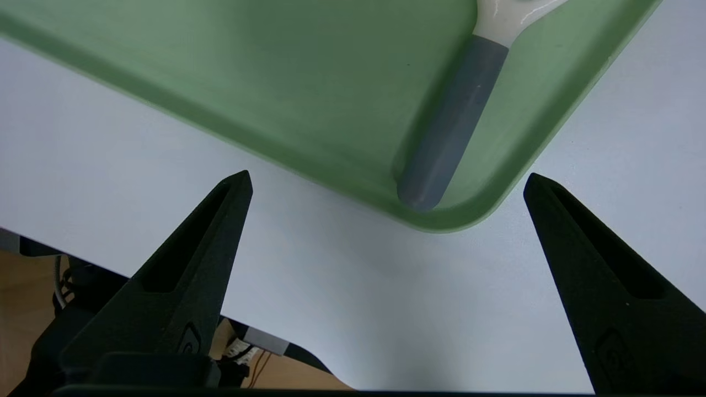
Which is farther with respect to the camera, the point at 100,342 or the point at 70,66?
the point at 70,66

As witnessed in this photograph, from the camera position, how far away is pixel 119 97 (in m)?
0.189

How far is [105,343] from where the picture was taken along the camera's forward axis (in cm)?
6.2

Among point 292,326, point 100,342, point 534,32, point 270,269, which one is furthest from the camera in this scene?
point 292,326

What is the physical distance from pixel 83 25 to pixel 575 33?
228 millimetres

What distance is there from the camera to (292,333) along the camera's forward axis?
0.259 meters

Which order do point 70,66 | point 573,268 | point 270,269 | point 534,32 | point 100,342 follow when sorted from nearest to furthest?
point 100,342
point 573,268
point 534,32
point 70,66
point 270,269

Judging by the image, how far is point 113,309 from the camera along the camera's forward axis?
68mm

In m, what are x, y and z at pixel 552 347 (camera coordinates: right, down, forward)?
(0.132, 0.098, 0.239)

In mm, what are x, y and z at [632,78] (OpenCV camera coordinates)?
(125, -55, 160)

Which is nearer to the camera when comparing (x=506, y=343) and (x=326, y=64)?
(x=326, y=64)

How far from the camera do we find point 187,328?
2.87 inches

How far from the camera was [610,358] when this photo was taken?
0.244 feet

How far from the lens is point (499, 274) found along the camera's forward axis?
0.708 feet

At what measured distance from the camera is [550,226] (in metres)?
0.100

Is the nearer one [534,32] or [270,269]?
[534,32]

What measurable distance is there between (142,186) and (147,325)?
17.7cm

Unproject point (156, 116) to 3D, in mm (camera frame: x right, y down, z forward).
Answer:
(-107, -46, 192)

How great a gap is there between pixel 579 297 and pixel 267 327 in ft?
0.724

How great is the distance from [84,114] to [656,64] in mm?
286

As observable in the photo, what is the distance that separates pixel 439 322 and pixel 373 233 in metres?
0.082

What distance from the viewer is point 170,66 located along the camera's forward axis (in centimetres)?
17.8

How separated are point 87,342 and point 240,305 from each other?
199 mm
